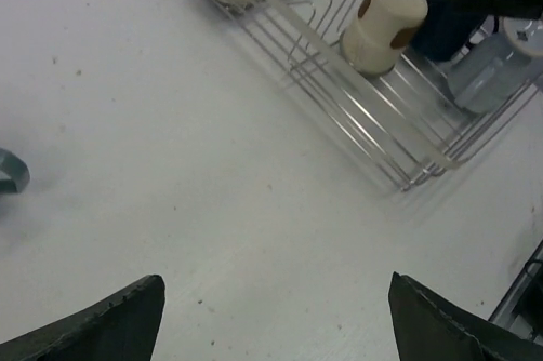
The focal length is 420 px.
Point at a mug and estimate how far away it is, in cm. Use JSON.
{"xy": [491, 71], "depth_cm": 49.8}
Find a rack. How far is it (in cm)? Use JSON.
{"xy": [405, 128], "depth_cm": 40.5}
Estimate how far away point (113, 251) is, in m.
0.38
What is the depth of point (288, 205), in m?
0.45
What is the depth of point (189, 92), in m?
0.47
